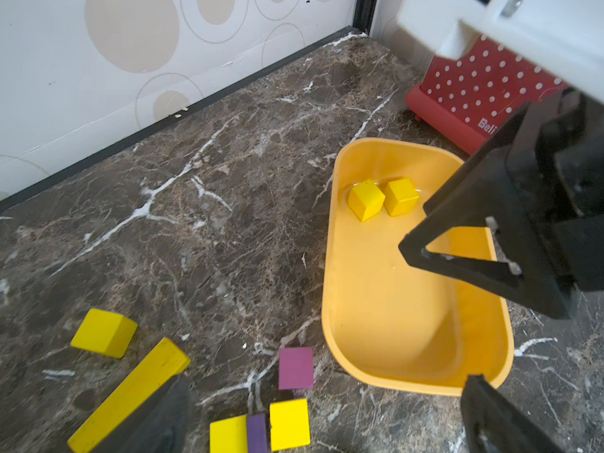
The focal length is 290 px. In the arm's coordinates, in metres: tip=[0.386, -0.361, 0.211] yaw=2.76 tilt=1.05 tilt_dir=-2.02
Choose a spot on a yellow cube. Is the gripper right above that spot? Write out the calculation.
Yellow cube: at (289, 424)
Where the gripper would land: (305, 412)
Offset right in the image ≈ -0.012 m
Offset up in the image ≈ -0.007 m
Image right, in the arm's axes = (cos(yaw), sin(yaw)) = (cos(2.76), sin(2.76)) = (-0.928, 0.372)
Image up, in the arm's axes = (-sin(yaw), cos(yaw)) = (-0.372, -0.928)
Move = offset right · image right + offset up · image up = -0.012 · (-0.928, 0.372) + (-0.007) · (-0.372, -0.928) = (0.014, 0.002) m
Goal = tip + move = (0.386, -0.361) + (0.014, 0.002) = (0.400, -0.359) m
Length of the move = √(0.014² + 0.002²) = 0.014 m
Lined up (within 0.02 m)? 0.014 < 0.02, so yes
